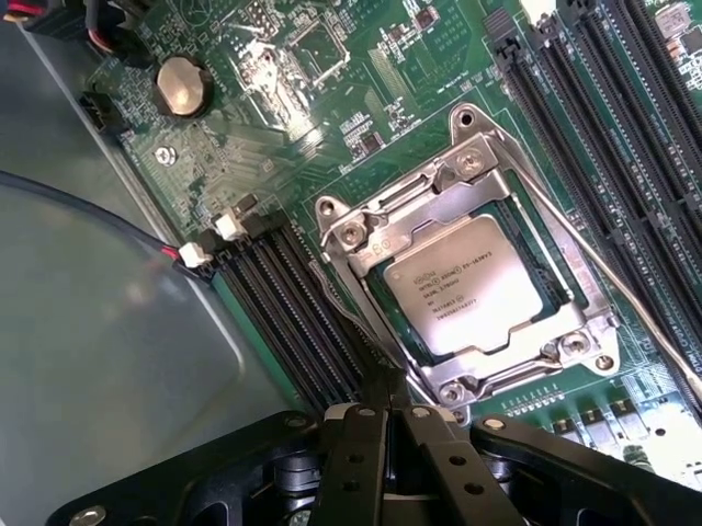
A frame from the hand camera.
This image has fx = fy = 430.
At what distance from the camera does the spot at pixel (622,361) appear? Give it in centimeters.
Around 14.6 centimeters.
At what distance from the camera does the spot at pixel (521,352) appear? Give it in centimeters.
Around 14.8 centimeters.
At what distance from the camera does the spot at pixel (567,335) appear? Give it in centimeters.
Around 14.3 centimeters.
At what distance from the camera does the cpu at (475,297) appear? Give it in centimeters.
Around 14.6 centimeters.
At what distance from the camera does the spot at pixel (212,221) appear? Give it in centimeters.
Around 17.5 centimeters.
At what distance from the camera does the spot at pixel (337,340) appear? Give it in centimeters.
Around 17.3 centimeters.
